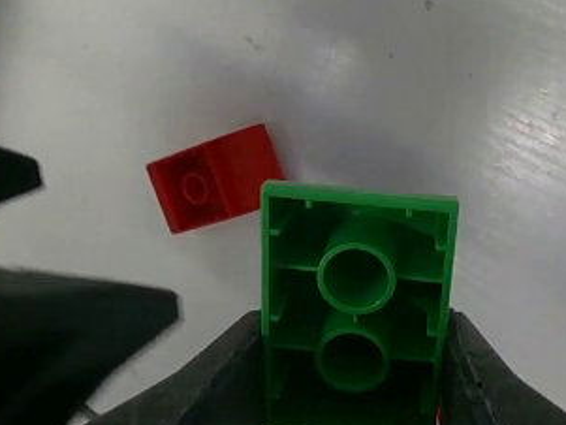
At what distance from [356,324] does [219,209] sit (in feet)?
0.609

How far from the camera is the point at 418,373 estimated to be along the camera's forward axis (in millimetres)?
133

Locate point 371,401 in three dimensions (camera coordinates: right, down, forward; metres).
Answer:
(0.016, 0.035, 0.134)

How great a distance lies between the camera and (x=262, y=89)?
296mm

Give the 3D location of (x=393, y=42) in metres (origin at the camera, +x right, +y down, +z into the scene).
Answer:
(0.039, -0.059, 0.257)

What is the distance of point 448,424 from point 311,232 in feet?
0.133

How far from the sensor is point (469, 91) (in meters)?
0.246

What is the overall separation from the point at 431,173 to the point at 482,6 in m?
0.061

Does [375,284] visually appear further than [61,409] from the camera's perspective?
No

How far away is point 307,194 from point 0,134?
1.040 ft

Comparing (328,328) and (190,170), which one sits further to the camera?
(190,170)

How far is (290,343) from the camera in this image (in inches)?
5.14

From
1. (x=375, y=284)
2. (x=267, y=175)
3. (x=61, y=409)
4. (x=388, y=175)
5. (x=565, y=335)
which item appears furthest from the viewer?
(x=267, y=175)

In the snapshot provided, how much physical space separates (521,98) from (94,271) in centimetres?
24.3

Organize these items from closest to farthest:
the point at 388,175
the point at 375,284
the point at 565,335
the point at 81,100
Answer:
the point at 375,284 < the point at 565,335 < the point at 388,175 < the point at 81,100

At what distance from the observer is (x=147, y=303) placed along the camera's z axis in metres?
0.213

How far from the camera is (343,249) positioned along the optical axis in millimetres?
119

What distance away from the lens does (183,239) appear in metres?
0.348

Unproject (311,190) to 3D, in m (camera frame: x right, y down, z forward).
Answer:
(0.005, -0.004, 0.126)

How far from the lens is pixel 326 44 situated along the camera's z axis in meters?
0.273

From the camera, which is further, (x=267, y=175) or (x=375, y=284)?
(x=267, y=175)

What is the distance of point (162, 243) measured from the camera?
357mm

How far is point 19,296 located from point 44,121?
22.4 cm
